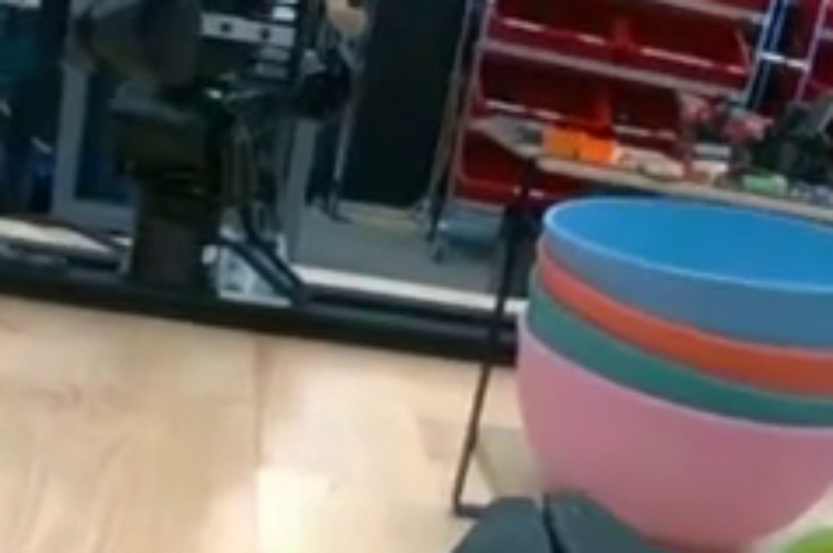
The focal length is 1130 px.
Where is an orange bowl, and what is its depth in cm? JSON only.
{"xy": [803, 372], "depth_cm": 39.8}
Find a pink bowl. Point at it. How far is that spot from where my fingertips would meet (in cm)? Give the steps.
Where the fingertips would meet: pixel (531, 539), depth ~ 10.9 cm
Pink bowl: pixel (708, 477), depth ~ 41.6 cm
Forward = object depth - fingertip depth = 41.6 - 10.9 = 30.7 cm
Right of the fingertips ~ 9.5 cm
Down from the fingertips ~ 2.9 cm
Distance = sqrt(forward**2 + right**2 + down**2) = sqrt(30.7**2 + 9.5**2 + 2.9**2) = 32.3 cm
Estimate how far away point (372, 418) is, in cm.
65.5
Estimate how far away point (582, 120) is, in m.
4.68
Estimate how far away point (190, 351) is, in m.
0.70
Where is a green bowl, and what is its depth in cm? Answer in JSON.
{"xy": [708, 393], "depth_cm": 40.1}
